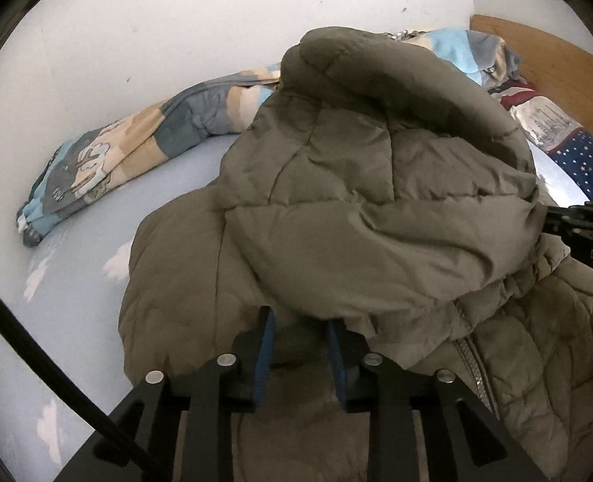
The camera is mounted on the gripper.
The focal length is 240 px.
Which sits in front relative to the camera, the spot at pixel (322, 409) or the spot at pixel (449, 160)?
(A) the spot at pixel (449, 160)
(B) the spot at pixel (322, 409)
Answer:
(A) the spot at pixel (449, 160)
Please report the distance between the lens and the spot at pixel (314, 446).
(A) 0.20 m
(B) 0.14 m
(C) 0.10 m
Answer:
(C) 0.10 m
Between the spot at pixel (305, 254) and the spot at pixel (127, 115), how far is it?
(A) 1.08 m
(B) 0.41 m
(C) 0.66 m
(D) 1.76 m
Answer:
(A) 1.08 m
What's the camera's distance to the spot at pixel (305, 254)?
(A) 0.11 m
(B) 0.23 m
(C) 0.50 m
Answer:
(A) 0.11 m
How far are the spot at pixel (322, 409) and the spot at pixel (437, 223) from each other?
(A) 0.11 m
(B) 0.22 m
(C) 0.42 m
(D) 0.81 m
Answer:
(A) 0.11 m
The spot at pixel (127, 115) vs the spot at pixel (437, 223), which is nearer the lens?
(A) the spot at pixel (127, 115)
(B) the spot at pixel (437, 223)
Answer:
(B) the spot at pixel (437, 223)
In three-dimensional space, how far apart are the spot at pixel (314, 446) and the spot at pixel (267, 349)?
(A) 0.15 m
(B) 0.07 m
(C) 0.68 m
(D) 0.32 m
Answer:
(B) 0.07 m
